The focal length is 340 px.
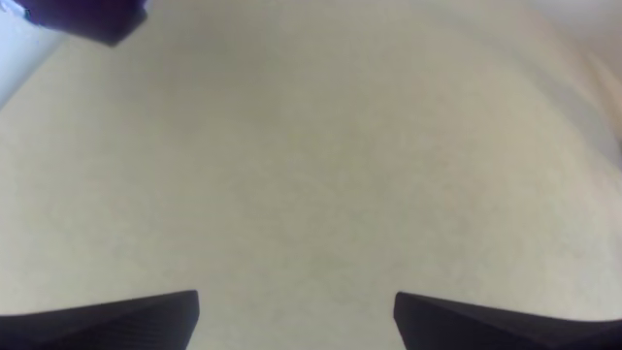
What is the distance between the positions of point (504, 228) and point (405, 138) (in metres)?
0.102

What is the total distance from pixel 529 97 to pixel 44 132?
0.463 metres

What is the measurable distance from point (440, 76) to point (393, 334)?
0.743 ft

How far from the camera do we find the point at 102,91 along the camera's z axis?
9.21 inches

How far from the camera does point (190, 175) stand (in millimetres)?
208

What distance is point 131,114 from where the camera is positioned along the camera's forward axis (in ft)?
0.739

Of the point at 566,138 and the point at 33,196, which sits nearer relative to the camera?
the point at 33,196

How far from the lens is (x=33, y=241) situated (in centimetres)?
16.9

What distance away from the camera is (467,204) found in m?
0.224

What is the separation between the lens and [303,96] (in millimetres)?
249

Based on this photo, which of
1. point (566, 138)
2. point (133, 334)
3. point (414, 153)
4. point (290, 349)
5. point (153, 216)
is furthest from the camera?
point (566, 138)

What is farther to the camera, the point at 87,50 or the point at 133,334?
the point at 87,50

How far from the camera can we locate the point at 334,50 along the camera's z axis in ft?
0.918

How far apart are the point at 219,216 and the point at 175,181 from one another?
40 mm

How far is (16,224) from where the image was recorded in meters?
0.172

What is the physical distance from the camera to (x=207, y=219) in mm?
195

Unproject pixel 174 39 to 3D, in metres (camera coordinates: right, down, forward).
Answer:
(-0.121, -0.127, 0.269)

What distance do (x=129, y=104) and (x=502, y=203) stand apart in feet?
0.978

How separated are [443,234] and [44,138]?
1.028ft

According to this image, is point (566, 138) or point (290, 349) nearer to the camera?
point (290, 349)

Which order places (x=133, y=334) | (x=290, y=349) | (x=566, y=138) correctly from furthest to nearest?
(x=566, y=138) → (x=290, y=349) → (x=133, y=334)

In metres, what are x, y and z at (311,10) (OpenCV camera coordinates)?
(0.003, -0.166, 0.308)

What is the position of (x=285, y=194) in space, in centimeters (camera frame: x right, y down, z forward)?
(-1.6, 1.2, 20.9)
